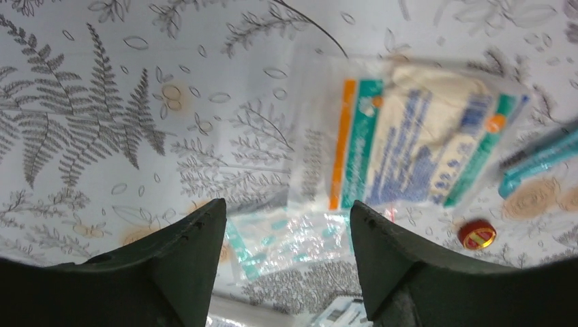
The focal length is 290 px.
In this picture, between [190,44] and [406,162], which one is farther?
[406,162]

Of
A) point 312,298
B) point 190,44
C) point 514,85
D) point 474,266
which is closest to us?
point 474,266

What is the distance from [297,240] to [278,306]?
3.48 inches

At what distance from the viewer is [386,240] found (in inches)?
3.55

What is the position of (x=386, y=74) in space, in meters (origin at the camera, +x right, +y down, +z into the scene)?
(0.051, -0.048, 0.153)

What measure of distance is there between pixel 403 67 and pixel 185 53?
0.110 metres

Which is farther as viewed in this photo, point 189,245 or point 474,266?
point 189,245

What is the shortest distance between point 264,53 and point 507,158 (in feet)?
0.555

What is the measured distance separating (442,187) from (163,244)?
0.172 metres

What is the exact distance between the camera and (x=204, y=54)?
0.142 m

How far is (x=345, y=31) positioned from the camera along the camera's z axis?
14.0 centimetres

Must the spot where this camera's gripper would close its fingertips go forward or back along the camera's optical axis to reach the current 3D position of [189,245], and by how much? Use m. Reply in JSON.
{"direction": "back", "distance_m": 0.054}

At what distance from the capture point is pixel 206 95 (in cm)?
15.3

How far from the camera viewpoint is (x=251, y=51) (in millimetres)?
143

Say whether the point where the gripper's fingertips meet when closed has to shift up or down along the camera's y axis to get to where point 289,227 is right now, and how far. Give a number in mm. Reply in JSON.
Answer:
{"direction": "down", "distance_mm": 25}

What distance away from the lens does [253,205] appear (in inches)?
7.76

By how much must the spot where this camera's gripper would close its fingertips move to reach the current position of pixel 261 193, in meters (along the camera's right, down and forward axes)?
(-0.017, -0.001, 0.043)

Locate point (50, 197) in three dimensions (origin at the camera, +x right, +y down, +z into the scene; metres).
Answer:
(-0.151, 0.019, 0.183)

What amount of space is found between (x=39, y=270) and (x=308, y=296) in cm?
24.8

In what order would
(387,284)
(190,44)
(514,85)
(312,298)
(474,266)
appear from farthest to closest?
1. (312,298)
2. (514,85)
3. (190,44)
4. (387,284)
5. (474,266)

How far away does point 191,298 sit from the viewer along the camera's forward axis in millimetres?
98

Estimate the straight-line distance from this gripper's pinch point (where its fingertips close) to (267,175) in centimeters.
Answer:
4.0

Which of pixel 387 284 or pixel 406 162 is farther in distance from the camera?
pixel 406 162

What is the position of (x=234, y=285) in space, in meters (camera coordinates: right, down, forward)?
(-0.047, 0.100, 0.246)

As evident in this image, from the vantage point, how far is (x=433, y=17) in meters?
0.139

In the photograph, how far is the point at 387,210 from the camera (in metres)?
0.209

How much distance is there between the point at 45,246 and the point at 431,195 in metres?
0.271
